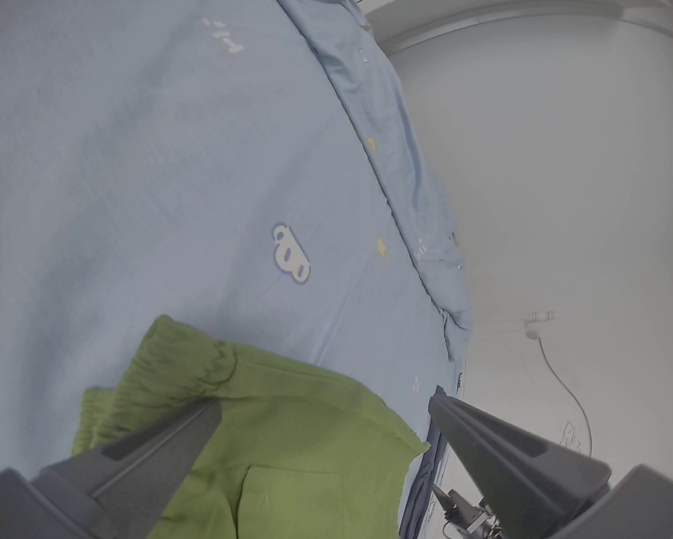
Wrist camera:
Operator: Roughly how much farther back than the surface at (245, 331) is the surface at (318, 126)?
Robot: 11.6 centimeters
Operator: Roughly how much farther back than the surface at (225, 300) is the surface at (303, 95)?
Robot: 10.7 centimeters
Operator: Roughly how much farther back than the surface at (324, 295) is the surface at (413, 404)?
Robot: 19.4 centimeters
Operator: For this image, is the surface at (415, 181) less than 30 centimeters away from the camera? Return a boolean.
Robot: false
